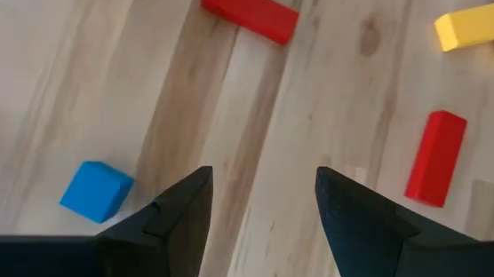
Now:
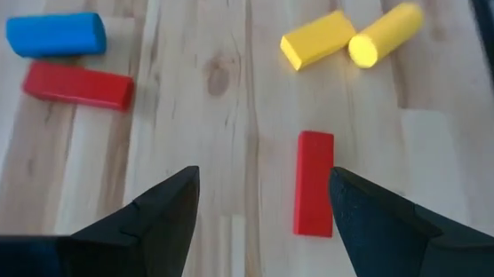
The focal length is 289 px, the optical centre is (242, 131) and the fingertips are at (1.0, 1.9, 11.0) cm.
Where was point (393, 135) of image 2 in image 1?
out of view
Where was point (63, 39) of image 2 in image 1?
out of view
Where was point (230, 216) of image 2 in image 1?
[355, 167]
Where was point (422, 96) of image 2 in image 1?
out of view
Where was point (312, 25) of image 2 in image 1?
[478, 9]
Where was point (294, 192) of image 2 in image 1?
[413, 161]
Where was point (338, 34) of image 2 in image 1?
out of view
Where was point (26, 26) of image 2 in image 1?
out of view
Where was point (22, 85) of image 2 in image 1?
out of view
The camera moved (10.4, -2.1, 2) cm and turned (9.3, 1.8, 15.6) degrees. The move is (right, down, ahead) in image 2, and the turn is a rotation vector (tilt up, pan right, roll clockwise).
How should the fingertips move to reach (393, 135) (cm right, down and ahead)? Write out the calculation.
Same point in image 1: out of view, so can't triangulate
Depth by eye ≈ 24.1 cm
Right of the camera = (x − centre x) × depth ÷ focal length = (393 − 242) × 24.1 ÷ 289 = 12.6 cm
Down from the camera = (y − centre y) × depth ÷ focal length = (135 − 131) × 24.1 ÷ 289 = 0.3 cm
From the fingertips = (right, down, depth) − fingertips = (12.6, 0.3, 24.1) − (1.0, 1.9, 11.0) = (11.6, -1.6, 13.1) cm
Would the fingertips close on that exact spot? no
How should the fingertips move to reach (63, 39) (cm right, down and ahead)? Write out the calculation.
Same point in image 1: out of view, so can't triangulate
Depth by eye ≈ 21.7 cm
Right of the camera ≈ -13.7 cm
Down from the camera ≈ -7.0 cm
From the fingertips = (right, down, depth) − fingertips = (-13.7, -7.0, 21.7) − (1.0, 1.9, 11.0) = (-14.7, -8.9, 10.7) cm
Would the fingertips close on that exact spot? no
